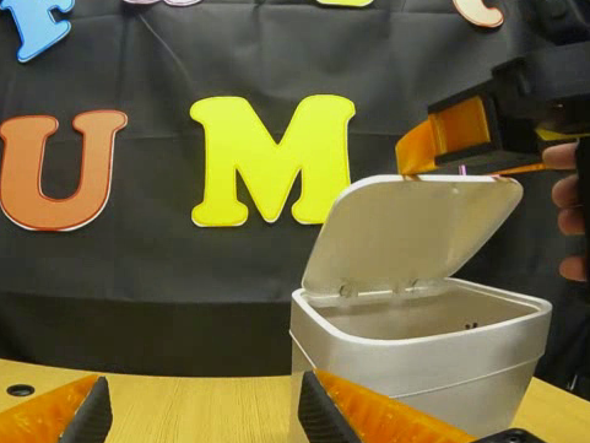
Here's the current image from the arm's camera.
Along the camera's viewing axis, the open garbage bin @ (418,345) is 200 mm out.
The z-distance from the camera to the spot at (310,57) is 769 mm.
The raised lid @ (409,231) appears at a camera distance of 344 mm.
